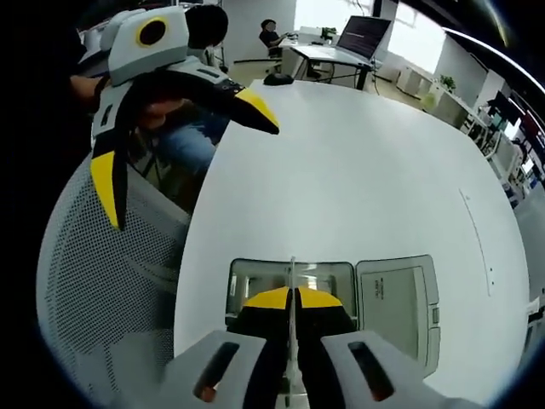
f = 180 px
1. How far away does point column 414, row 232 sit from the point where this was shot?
23.3 centimeters
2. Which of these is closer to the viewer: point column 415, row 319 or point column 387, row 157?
point column 415, row 319
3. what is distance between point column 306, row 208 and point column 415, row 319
20.9 centimeters
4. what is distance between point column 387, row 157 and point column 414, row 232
17.1 centimeters
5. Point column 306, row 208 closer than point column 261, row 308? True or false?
false
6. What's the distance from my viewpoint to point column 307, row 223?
23.3 centimeters
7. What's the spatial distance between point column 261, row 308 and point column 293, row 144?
29.2 centimeters
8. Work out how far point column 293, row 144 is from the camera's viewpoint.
31.8 centimeters
